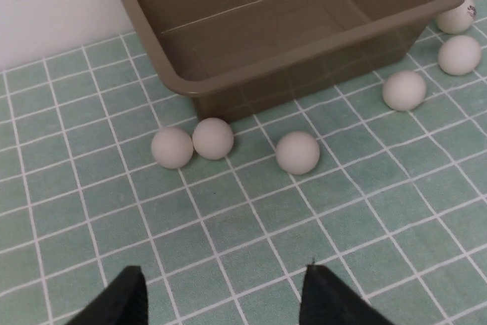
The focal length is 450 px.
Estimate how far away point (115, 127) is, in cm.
47.5
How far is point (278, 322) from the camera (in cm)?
35.2
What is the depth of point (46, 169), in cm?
45.0
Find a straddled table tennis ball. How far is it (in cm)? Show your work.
Pixel: (404, 86)
Endpoints: (404, 70), (404, 110)
Size in pixels = 110 - 70 = 40 px
Real size ≈ 3.9 cm
Depth = focal length × real size / size in pixels = 450 × 3.9 / 40 = 43.9 cm
